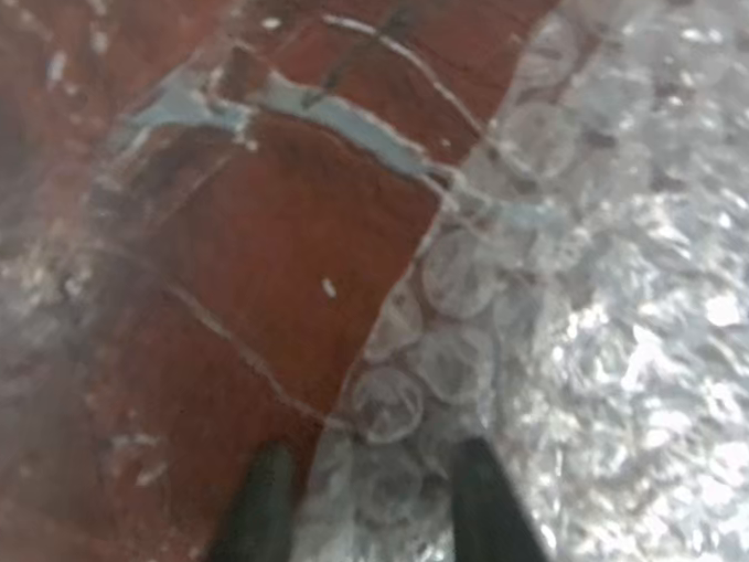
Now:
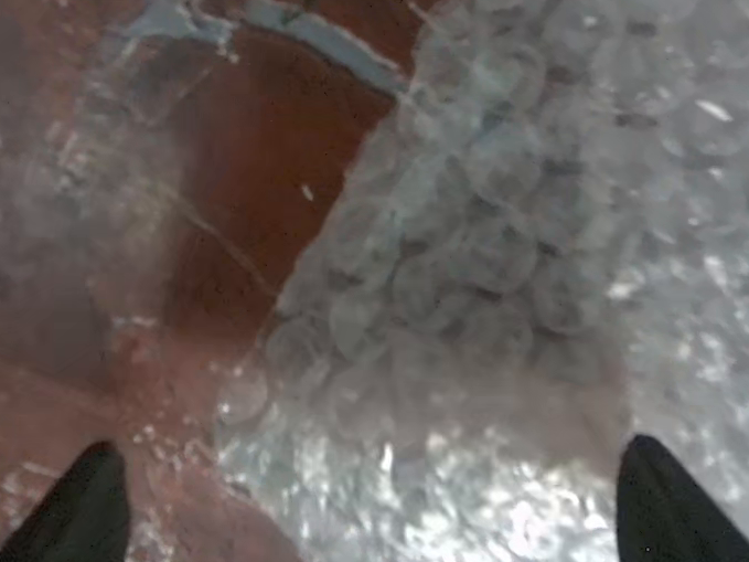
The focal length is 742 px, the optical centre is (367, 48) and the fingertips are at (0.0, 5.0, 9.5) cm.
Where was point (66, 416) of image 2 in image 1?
[58, 555]
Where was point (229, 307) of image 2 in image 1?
[243, 420]
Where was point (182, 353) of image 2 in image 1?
[190, 475]
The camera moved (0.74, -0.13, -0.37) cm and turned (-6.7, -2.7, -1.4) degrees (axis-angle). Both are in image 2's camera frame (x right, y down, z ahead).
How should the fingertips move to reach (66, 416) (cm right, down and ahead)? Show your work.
Same point in image 1: (58, 555)
Lens distortion: small
With the camera's turn undone = (58, 555) rotated by (6.7, 2.7, 1.4) degrees = (107, 423)
Shift in x = 107 − 66 = 41 px
Pixels from centre = 107 − 367 = -260 px
Depth = (focal length × move right − pixels from centre × move ahead) ÷ shift = (742 × 0.74 − (-260) × (-0.37)) ÷ 41 = (549.08 − 96.2) ÷ 41 = 452.88 ÷ 41 = 11.0 cm
Right of the camera ≈ -4.5 cm
Down from the camera ≈ 5.1 cm
Offset = (right, down, depth) − fingertips = (-4.5, 5.1, 11.0) − (0.0, 5.0, 9.5) = (-4.5, 0.1, 1.5) cm
If I closed now, would that point be between the fingertips? maybe
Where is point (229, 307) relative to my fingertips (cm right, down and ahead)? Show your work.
Same point in image 1: (243, 420)
Lens distortion: small
With the camera's turn undone = (243, 420) rotated by (6.7, 2.7, 1.4) degrees = (276, 312)
Shift in x = 276 − 229 = 47 px
Pixels from centre = 276 − 367 = -91 px
Depth = (focal length × move right − pixels from centre × move ahead) ÷ shift = (742 × 0.74 − (-91) × (-0.37)) ÷ 47 = (549.08 − 33.67) ÷ 47 = 515.41 ÷ 47 = 11.0 cm
Right of the camera ≈ -2.0 cm
Down from the camera ≈ 3.6 cm
Offset = (right, down, depth) − fingertips = (-2.0, 3.6, 11.0) − (0.0, 5.0, 9.5) = (-2.0, -1.4, 1.5) cm
If I closed now, would that point be between the fingertips? no
